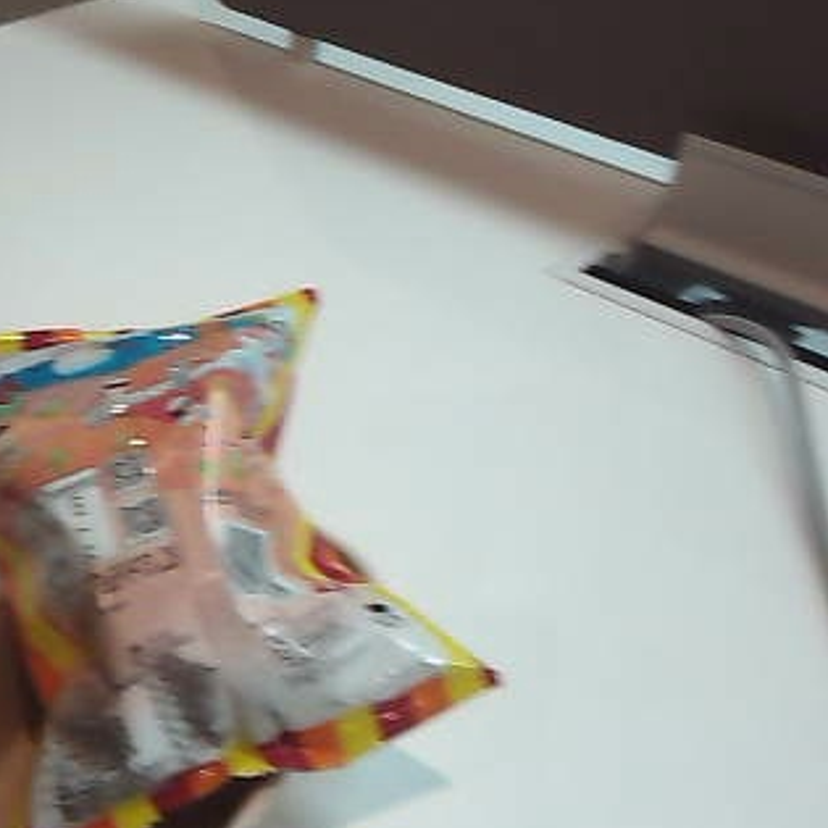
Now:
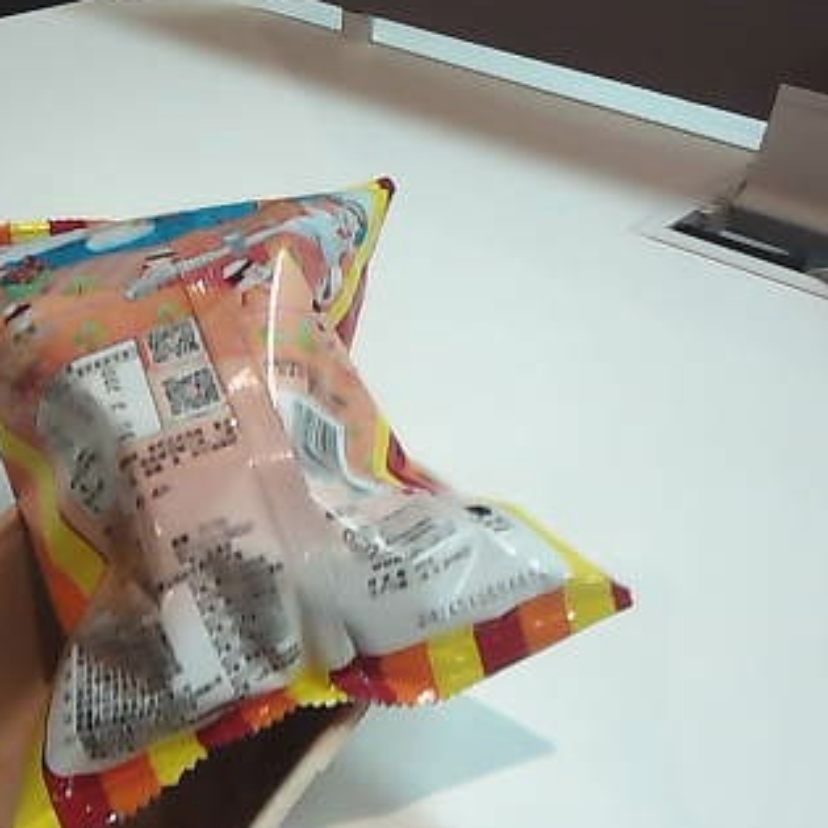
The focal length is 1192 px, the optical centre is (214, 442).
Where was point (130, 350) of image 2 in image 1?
[91, 478]
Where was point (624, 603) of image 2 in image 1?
[490, 682]
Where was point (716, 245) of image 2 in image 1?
[620, 289]
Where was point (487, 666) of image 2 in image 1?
[382, 735]
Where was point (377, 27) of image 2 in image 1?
[320, 49]
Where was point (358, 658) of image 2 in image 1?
[280, 734]
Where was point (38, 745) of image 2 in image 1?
[22, 808]
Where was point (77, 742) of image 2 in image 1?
[55, 808]
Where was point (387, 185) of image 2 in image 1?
[310, 295]
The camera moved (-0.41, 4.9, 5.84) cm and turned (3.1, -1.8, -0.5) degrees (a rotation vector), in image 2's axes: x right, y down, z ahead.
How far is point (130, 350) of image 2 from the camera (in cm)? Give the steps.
Match in image 1: (91, 478)
Lens distortion: small
With the camera's turn undone = (91, 478) rotated by (-3.1, 1.8, 0.5) degrees = (128, 542)
Disparity in y = 542 - 350 = 192 px
Pixels from centre = 542 - 442 = 100 px
Depth = (focal length * move down - pixels from centre * move ahead) / disparity = (1192 * 4.9 - 100 * 5.84) / 192 = (5840.8 - 584) / 192 = 5256.8 / 192 = 27.4 cm
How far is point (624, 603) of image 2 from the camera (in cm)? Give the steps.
Match in image 1: (490, 682)
Lens distortion: small
With the camera's turn undone = (490, 682) rotated by (-3.1, 1.8, 0.5) degrees = (531, 755)
Disparity in y = 755 - 603 = 152 px
Pixels from centre = 755 - 442 = 313 px
Depth = (focal length * move down - pixels from centre * move ahead) / disparity = (1192 * 4.9 - 313 * 5.84) / 152 = (5840.8 - 1827.92) / 152 = 4012.88 / 152 = 26.4 cm
